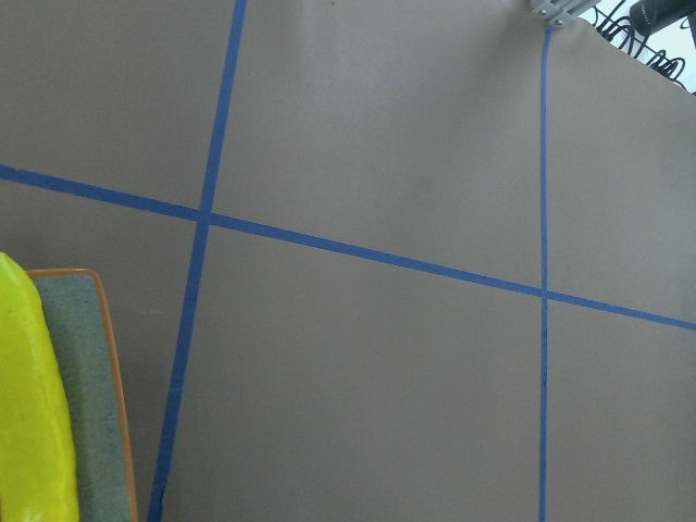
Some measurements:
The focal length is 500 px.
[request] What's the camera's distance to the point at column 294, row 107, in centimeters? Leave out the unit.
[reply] 47.1
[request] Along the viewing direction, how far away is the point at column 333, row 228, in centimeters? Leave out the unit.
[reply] 47.2
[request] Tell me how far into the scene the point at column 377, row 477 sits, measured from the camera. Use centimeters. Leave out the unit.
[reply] 45.6
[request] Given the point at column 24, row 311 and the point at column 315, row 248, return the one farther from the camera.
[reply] point at column 315, row 248
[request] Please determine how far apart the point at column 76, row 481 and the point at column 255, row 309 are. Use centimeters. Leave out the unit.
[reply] 17.4
